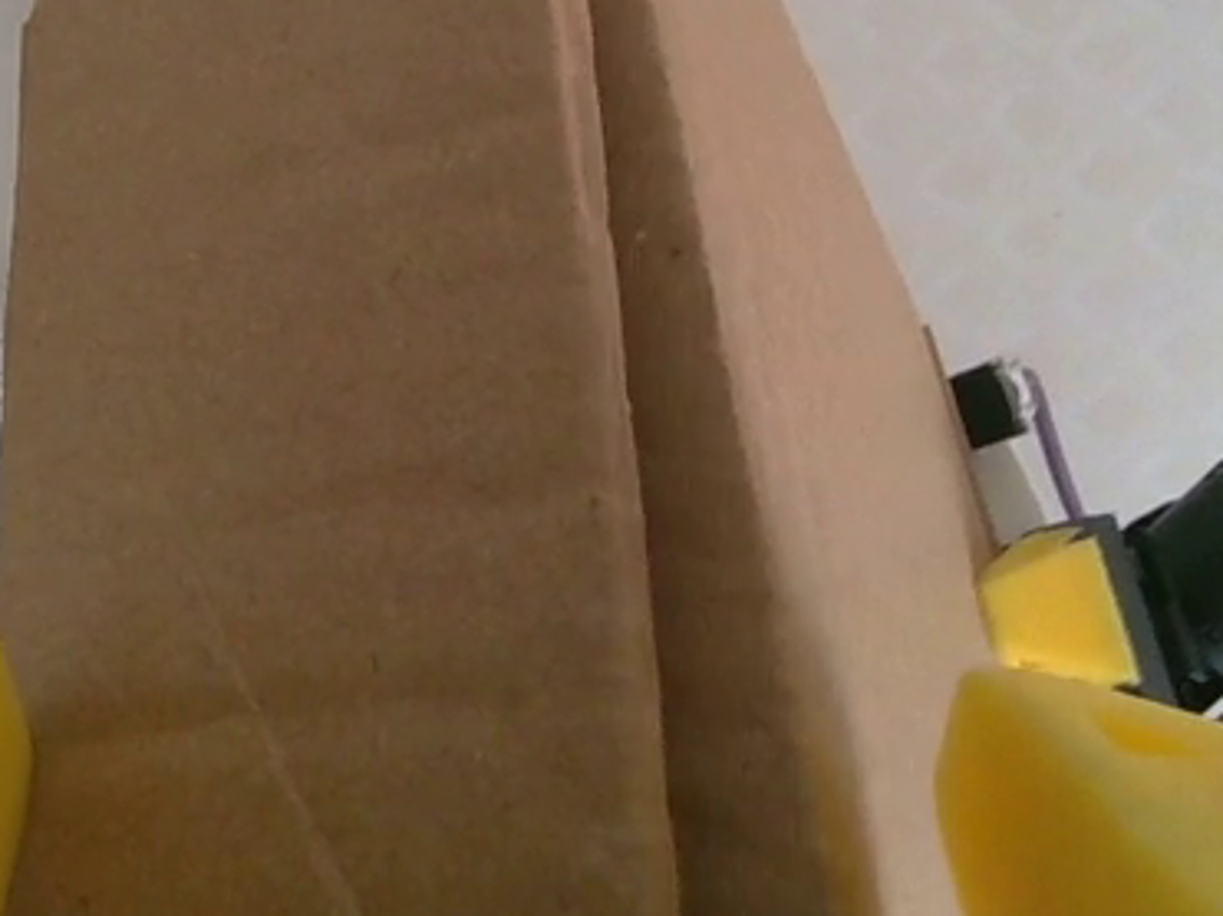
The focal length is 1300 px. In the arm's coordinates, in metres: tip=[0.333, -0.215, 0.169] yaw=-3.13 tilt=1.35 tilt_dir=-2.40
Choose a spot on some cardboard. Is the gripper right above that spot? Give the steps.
Cardboard: pixel (489, 542)
Going straight down, the gripper lands at: (486, 725)
Gap right in the image ≈ -0.013 m
Gap up in the image ≈ 0.013 m
Image right, in the arm's axes = (cos(yaw), sin(yaw)) = (cos(-3.13), sin(-3.13)) = (-1.000, -0.012)
Image up, in the arm's axes = (-sin(yaw), cos(yaw)) = (0.012, -1.000)
Move = gap right × image right + gap up × image up = -0.013 × (-1.000, -0.012) + 0.013 × (0.012, -1.000) = (0.013, -0.013) m
New position = tip + move = (0.333, -0.215) + (0.013, -0.013) = (0.346, -0.228) m
Distance to move = √(0.013² + (-0.013)²) = 0.018 m
Lined up (within 0.02 m)? 0.018 < 0.02, so yes
